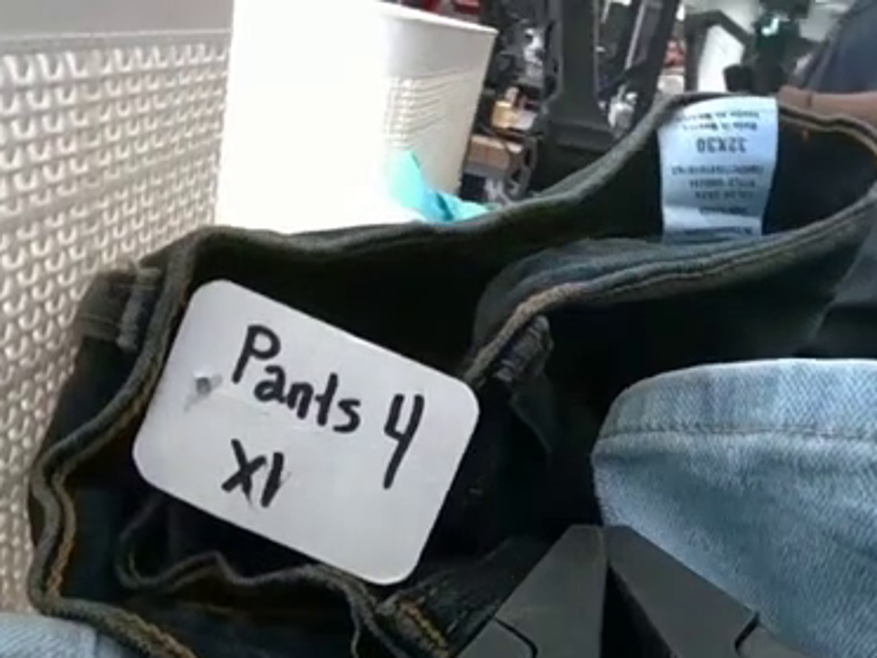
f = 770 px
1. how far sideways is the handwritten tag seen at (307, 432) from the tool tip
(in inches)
Left: 1.9in
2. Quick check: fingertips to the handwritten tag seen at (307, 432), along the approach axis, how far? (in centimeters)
2.1cm
